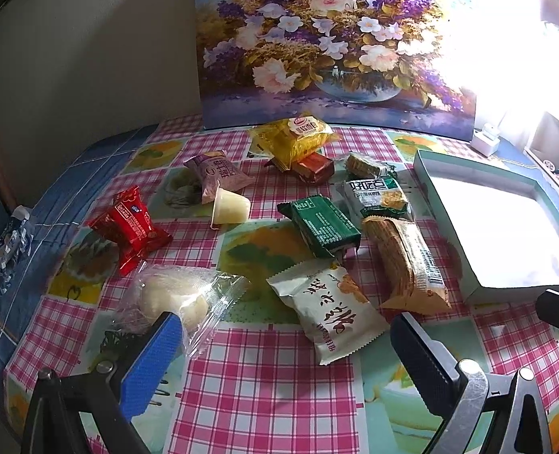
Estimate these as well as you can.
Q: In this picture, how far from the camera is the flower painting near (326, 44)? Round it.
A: Around 37 cm.
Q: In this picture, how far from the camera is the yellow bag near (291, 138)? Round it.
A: Around 28 cm.
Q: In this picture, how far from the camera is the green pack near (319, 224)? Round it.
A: Around 22 cm.
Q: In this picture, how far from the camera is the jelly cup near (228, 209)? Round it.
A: Around 25 cm.
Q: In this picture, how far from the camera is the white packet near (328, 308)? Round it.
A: Around 17 cm.
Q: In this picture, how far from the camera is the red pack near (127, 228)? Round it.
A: Around 22 cm.
